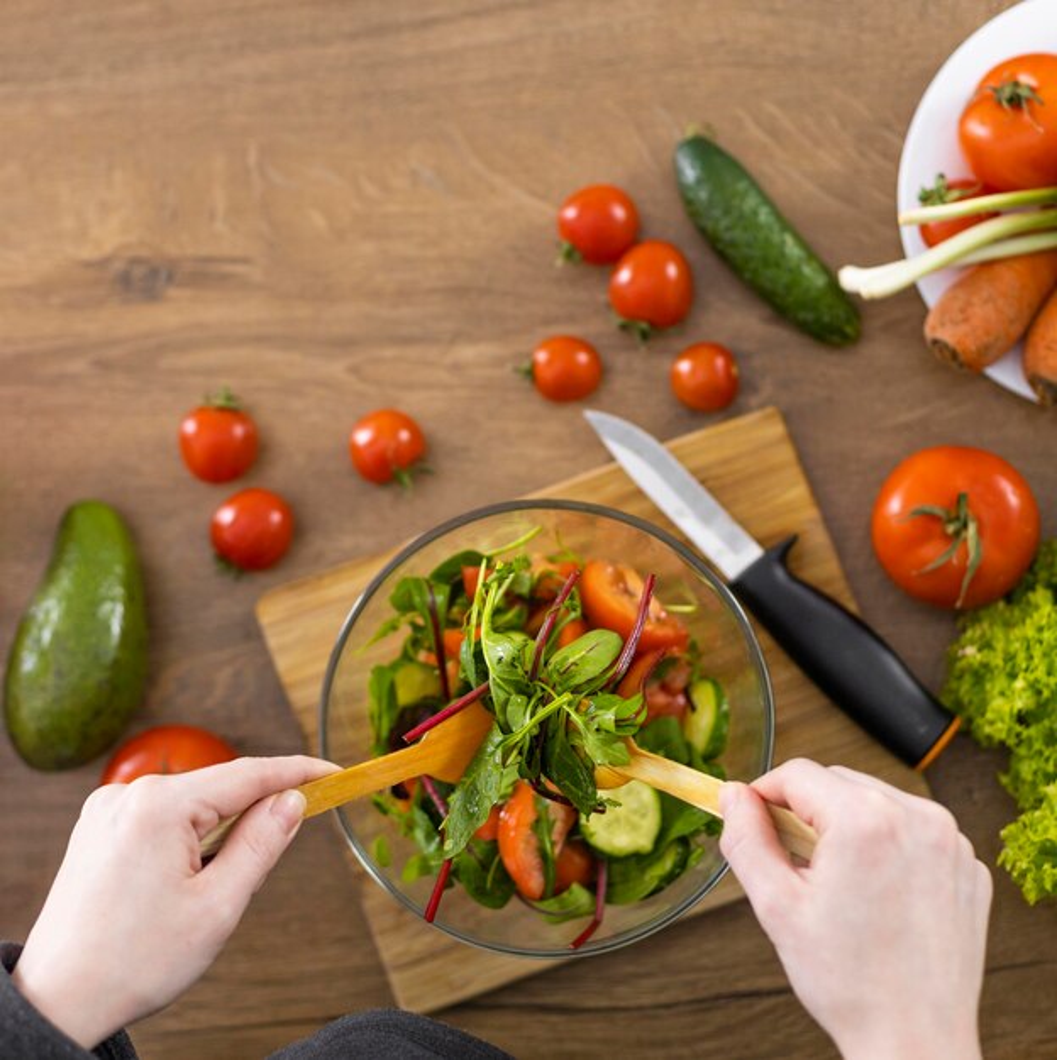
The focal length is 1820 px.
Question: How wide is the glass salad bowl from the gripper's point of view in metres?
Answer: ~0.201 metres.

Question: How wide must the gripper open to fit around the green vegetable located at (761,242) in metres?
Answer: ~0.033 metres.

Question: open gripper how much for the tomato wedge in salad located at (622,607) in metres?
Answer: ~0.025 metres.

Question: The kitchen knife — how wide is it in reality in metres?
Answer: ~0.026 metres.

